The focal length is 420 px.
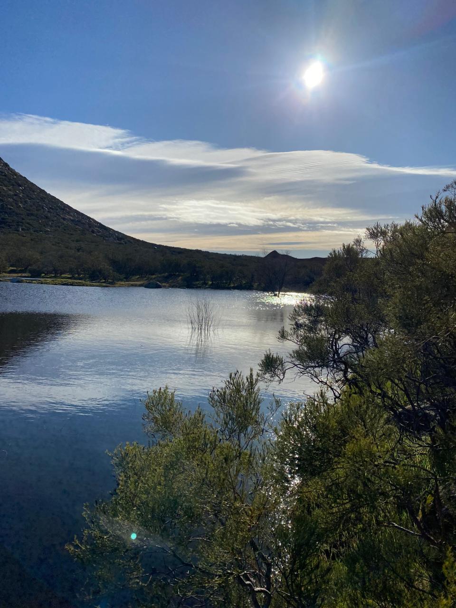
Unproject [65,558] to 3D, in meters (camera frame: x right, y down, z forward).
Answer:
(-3.30, 5.17, 8.61)

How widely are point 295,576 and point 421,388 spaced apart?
13.8 ft

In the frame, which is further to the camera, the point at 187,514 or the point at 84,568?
the point at 84,568

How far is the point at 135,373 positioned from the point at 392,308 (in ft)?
65.6

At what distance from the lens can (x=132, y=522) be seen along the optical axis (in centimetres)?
767

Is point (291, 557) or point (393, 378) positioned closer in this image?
point (291, 557)

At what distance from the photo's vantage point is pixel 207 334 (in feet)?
131

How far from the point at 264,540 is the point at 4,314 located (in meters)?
42.1

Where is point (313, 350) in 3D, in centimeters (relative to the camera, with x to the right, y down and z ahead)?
(294, 159, 1461)

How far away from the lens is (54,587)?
26.1ft

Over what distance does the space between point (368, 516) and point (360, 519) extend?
51 centimetres

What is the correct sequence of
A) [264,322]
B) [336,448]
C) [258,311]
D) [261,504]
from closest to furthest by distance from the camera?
[336,448]
[261,504]
[264,322]
[258,311]

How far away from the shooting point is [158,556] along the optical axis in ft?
29.1

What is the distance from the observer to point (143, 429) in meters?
15.0

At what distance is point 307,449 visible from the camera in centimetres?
560

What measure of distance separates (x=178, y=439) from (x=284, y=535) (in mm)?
2887

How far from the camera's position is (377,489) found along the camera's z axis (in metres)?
4.97

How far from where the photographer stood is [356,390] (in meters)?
11.9

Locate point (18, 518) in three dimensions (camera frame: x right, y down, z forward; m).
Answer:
(-4.81, 4.93, 9.76)

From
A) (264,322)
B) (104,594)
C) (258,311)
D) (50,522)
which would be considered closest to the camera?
(104,594)

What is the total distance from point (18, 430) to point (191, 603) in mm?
10205

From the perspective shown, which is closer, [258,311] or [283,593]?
[283,593]

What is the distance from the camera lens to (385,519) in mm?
6164
